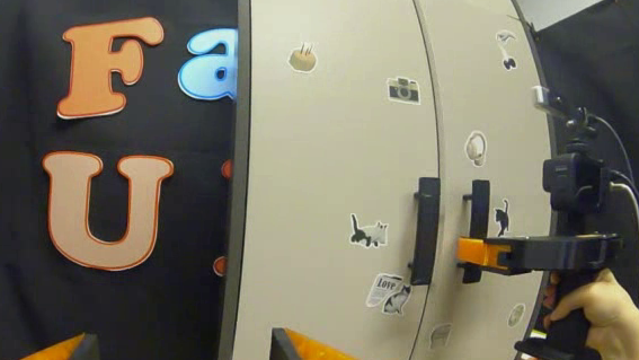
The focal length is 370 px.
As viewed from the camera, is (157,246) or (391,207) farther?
(157,246)

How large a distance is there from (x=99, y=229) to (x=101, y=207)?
67mm

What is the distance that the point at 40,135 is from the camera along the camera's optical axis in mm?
706

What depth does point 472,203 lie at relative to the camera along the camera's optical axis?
490 millimetres

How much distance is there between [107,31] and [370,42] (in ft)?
2.375

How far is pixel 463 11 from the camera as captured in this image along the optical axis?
21.37 inches

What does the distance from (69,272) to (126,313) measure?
0.653 ft

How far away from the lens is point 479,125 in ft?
1.711

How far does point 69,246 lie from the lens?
2.400ft

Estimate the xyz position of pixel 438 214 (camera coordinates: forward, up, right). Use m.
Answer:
(0.449, -0.049, 0.158)

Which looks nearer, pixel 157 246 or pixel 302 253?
pixel 302 253

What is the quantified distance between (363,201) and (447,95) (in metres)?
0.225

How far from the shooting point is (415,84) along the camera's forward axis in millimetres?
499

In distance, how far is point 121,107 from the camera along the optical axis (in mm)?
785

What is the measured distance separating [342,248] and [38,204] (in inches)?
30.79

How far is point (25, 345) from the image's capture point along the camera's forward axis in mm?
657

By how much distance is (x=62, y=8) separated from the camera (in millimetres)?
715

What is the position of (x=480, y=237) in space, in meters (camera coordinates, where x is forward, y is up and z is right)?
(0.472, -0.088, 0.237)

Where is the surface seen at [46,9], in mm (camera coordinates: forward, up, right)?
(695, 573, -719)

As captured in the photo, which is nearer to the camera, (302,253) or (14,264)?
(302,253)

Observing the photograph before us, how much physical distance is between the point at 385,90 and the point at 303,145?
0.151m
